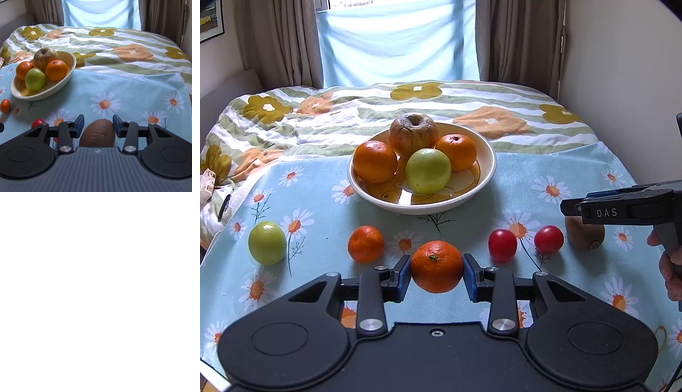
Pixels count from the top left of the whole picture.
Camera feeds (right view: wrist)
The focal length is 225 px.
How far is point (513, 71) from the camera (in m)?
1.205
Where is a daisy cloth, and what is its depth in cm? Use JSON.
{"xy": [530, 175], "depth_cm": 31.0}
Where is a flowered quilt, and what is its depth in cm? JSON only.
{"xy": [351, 106], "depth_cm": 94.0}
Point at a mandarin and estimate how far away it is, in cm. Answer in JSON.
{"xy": [437, 266], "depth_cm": 12.8}
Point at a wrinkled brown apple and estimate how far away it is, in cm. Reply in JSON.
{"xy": [413, 134], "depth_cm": 28.4}
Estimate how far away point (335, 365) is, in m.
0.042
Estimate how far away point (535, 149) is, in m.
0.660
